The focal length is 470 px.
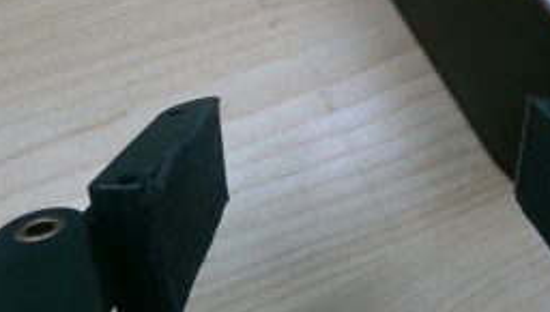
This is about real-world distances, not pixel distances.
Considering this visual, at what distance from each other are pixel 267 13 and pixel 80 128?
0.084 metres

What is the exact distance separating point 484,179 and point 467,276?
0.115 feet

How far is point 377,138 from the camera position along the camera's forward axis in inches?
6.49

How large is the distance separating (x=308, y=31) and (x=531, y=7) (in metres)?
0.093

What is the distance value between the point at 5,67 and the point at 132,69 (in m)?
0.047

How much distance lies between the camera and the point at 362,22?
0.190 meters

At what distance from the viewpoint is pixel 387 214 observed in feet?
0.498

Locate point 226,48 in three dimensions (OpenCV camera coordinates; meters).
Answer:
(-0.018, -0.043, 0.188)

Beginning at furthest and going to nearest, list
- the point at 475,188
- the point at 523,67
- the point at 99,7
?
1. the point at 99,7
2. the point at 475,188
3. the point at 523,67

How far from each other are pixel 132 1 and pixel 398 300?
158mm

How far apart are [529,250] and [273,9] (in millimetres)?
135

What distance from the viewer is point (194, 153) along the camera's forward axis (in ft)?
0.307

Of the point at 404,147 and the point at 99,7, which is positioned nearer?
the point at 404,147

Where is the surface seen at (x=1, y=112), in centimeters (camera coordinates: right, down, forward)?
(-9.7, -1.6, 18.1)

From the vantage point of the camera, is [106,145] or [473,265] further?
[106,145]

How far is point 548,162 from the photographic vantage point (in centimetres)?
8.7

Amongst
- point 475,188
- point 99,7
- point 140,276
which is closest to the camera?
point 140,276

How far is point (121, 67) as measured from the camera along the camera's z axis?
0.612ft

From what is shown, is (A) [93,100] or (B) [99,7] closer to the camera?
(A) [93,100]

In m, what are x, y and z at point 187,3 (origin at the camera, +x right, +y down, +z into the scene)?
(-0.036, -0.064, 0.200)

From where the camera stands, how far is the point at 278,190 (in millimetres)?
159

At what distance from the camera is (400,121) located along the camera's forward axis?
167 millimetres

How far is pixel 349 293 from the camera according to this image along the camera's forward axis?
14.2 cm
